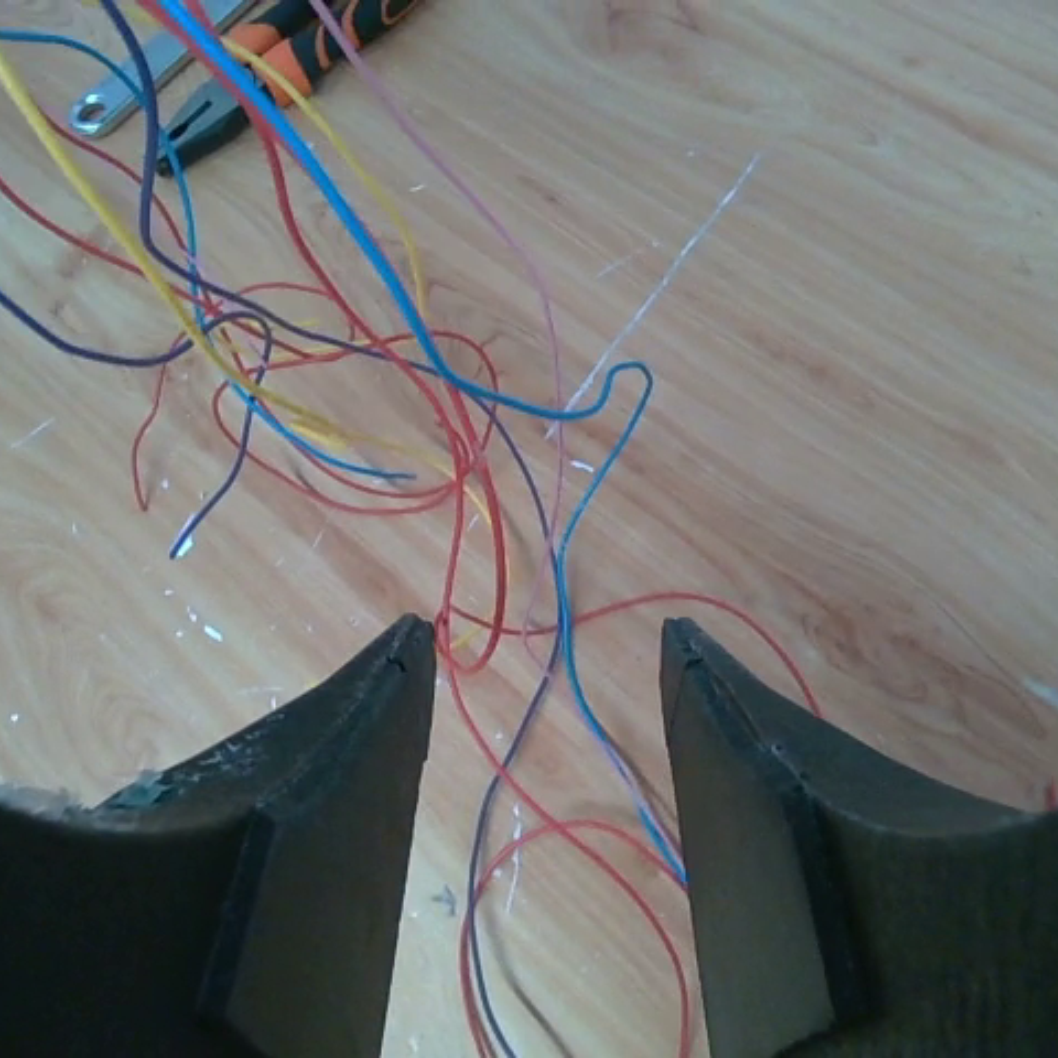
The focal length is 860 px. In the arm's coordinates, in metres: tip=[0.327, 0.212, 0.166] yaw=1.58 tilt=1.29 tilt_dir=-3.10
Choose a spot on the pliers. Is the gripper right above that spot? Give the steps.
Pliers: at (285, 34)
Where the gripper would land: (578, 769)
Gap right in the picture ≈ -0.143 m
Gap up in the picture ≈ 0.356 m
Picture right, in the arm's axes = (cos(yaw), sin(yaw)) = (cos(1.58), sin(1.58)) = (-0.009, 1.000)
Picture up, in the arm's axes = (-sin(yaw), cos(yaw)) = (-1.000, -0.009)
Move = gap right × picture right + gap up × picture up = -0.143 × (-0.009, 1.000) + 0.356 × (-1.000, -0.009) = (-0.355, -0.146) m
Target = tip + move = (0.327, 0.212) + (-0.355, -0.146) = (-0.028, 0.066) m
Distance to move = √((-0.355)² + (-0.146)²) = 0.384 m
Lined up (within 0.02 m)? 0.384 ≥ 0.02, so no
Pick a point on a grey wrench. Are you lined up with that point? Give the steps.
Grey wrench: at (109, 100)
Where the gripper would land: (578, 769)
Gap right in the picture ≈ -0.235 m
Gap up in the picture ≈ 0.331 m
Picture right, in the arm's axes = (cos(yaw), sin(yaw)) = (cos(1.58), sin(1.58)) = (-0.009, 1.000)
Picture up, in the arm's axes = (-sin(yaw), cos(yaw)) = (-1.000, -0.009)
Move = gap right × picture right + gap up × picture up = -0.235 × (-0.009, 1.000) + 0.331 × (-1.000, -0.009) = (-0.329, -0.238) m
Target = tip + move = (0.327, 0.212) + (-0.329, -0.238) = (-0.002, -0.026) m
Distance to move = √((-0.329)² + (-0.238)²) = 0.406 m
Lined up (within 0.02 m)? 0.406 ≥ 0.02, so no
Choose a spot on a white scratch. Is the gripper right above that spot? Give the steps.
White scratch: at (757, 159)
Where the gripper would land: (578, 769)
Gap right in the picture ≈ 0.083 m
Gap up in the picture ≈ 0.262 m
Picture right, in the arm's axes = (cos(yaw), sin(yaw)) = (cos(1.58), sin(1.58)) = (-0.009, 1.000)
Picture up, in the arm's axes = (-sin(yaw), cos(yaw)) = (-1.000, -0.009)
Move = gap right × picture right + gap up × picture up = 0.083 × (-0.009, 1.000) + 0.262 × (-1.000, -0.009) = (-0.263, 0.081) m
Target = tip + move = (0.327, 0.212) + (-0.263, 0.081) = (0.064, 0.293) m
Distance to move = √((-0.263)² + 0.081²) = 0.275 m
Lined up (within 0.02 m)? 0.275 ≥ 0.02, so no
